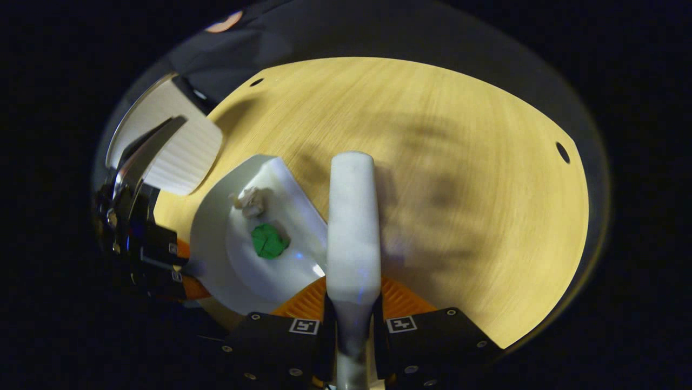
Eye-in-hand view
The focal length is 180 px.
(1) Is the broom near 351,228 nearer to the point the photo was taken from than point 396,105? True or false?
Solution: True.
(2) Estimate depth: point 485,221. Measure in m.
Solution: 0.145m.
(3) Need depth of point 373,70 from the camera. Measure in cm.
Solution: 25.9cm.
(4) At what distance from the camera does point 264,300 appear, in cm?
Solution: 15.7cm.
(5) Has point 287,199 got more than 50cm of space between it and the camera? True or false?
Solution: False.
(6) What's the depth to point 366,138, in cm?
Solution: 20.7cm.
